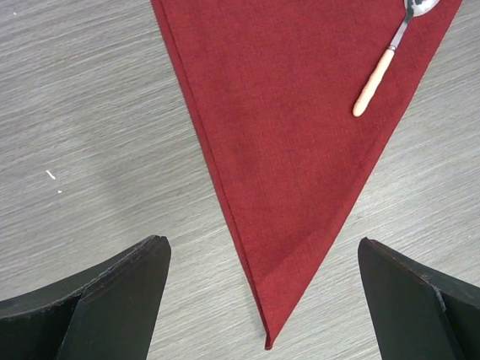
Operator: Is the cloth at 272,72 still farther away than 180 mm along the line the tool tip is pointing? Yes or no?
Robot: Yes
